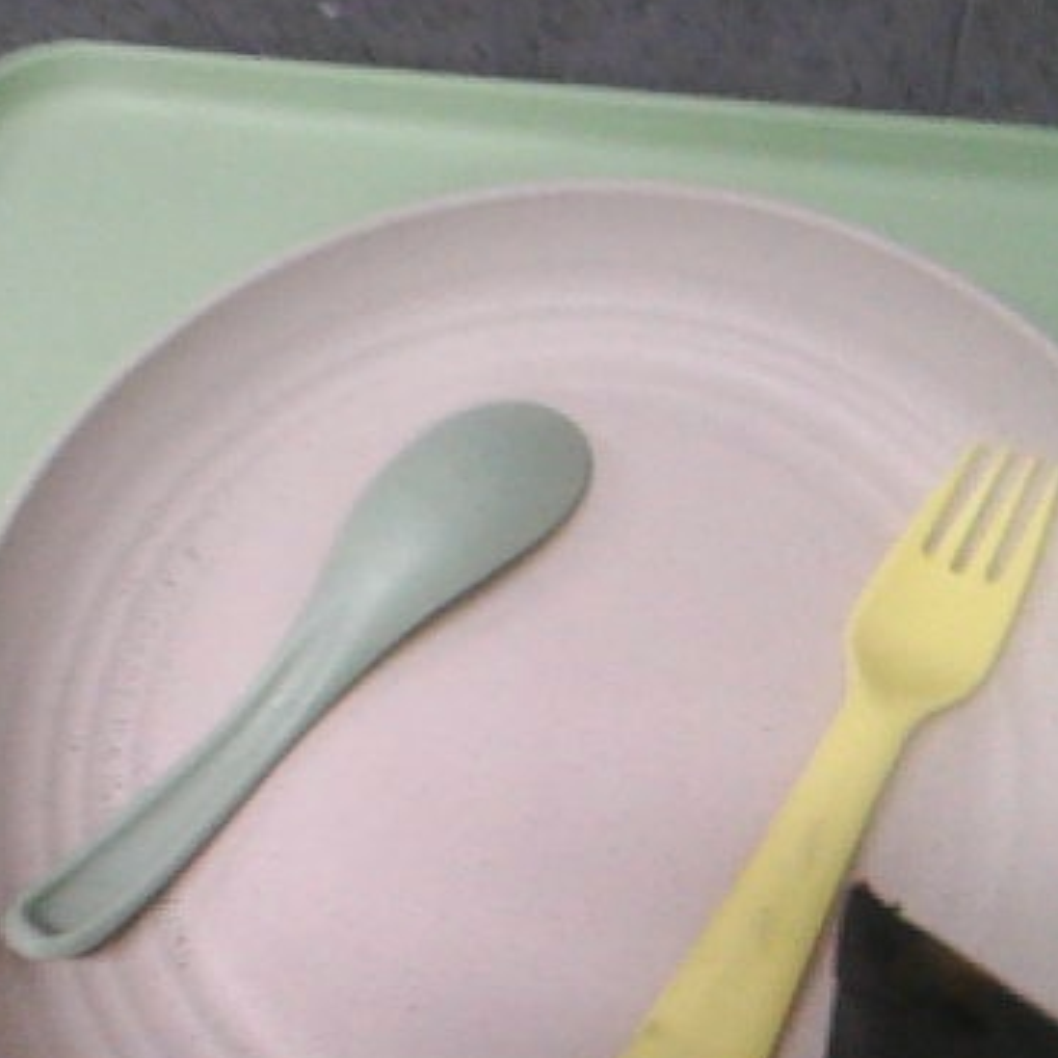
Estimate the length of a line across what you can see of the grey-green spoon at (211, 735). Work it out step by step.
Actual size: about 15.0 cm
Endpoints: (3, 928), (560, 415)
Size in the image = sqrt((560 - 3)^2 + (928 - 415)^2) = 757 px
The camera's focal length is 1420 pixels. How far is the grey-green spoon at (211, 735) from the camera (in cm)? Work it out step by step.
Distance from the camera = focal length * actual size / size in the image = 1420 * 15.0 / 757 = 28.1 cm
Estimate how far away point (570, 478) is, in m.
0.287
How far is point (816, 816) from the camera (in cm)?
25.4
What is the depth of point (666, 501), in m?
0.287
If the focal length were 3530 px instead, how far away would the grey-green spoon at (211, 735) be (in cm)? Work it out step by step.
Distance from the camera = focal length * actual size / size in the image = 3530 * 15.0 / 757 = 69.9 cm
